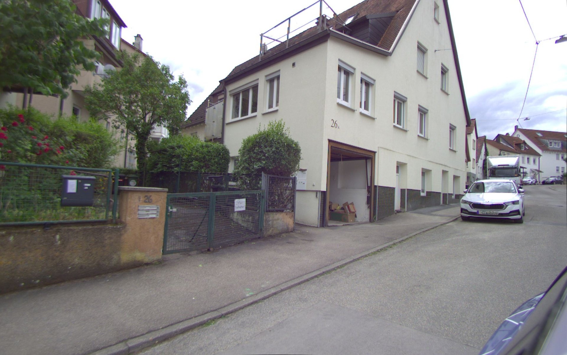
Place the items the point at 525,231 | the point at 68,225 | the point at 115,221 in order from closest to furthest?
the point at 68,225 < the point at 115,221 < the point at 525,231

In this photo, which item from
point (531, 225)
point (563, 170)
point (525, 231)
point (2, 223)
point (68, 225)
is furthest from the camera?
point (563, 170)

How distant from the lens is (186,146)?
10.9 m

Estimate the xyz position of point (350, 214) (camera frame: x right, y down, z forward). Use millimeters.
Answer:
(2664, 1450, 11039)

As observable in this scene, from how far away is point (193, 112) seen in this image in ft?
84.7

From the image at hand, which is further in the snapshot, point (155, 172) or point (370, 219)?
point (155, 172)

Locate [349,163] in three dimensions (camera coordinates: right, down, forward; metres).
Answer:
(2.88, -0.43, 12.19)

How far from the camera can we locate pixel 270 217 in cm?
719

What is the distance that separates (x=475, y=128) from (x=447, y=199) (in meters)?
35.1

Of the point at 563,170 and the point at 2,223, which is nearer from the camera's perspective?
the point at 2,223

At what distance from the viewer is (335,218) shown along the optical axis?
37.4ft

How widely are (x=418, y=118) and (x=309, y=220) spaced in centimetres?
784

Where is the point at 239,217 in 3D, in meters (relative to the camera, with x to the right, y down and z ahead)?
(-1.06, 1.12, 7.82)

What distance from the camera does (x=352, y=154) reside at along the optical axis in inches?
439

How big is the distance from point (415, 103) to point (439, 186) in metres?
4.58

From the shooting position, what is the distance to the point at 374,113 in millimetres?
11087

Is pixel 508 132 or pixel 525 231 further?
pixel 508 132

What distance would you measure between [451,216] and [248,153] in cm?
834

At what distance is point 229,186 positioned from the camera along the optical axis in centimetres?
882

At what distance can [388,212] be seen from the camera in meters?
11.4

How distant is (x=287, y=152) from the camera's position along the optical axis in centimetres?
743

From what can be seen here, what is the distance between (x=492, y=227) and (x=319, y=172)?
5.39m

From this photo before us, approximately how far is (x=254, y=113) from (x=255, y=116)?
0.40m
